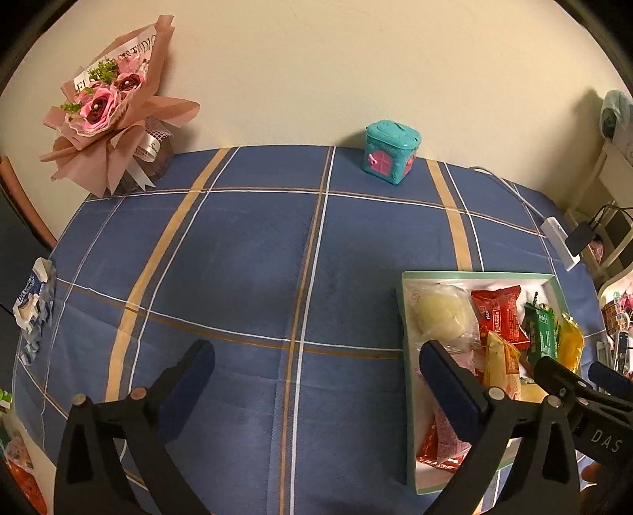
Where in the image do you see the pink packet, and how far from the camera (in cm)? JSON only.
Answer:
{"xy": [469, 361], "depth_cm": 18.0}

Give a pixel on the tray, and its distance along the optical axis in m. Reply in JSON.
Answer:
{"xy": [408, 380], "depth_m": 0.197}

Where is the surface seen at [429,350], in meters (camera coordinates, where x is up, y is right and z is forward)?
(-0.036, 0.051, 0.098)

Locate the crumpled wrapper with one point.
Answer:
(34, 305)

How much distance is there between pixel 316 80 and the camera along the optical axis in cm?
33.4

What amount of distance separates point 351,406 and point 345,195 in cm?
28.8

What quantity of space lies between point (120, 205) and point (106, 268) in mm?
171

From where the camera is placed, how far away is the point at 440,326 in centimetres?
20.7

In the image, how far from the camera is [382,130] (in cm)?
32.6

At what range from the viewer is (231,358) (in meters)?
0.230

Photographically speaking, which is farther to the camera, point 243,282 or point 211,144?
point 211,144

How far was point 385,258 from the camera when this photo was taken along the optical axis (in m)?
0.295

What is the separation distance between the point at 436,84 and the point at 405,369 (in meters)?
0.459

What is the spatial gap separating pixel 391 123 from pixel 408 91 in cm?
8.7

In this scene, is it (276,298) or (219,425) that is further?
(276,298)

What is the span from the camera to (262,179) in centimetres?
38.3

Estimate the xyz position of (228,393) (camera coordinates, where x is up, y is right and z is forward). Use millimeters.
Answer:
(-121, -87, 210)

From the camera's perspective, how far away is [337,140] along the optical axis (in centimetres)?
43.3

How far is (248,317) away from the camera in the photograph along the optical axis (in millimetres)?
256

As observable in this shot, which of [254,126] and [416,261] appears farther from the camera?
[254,126]
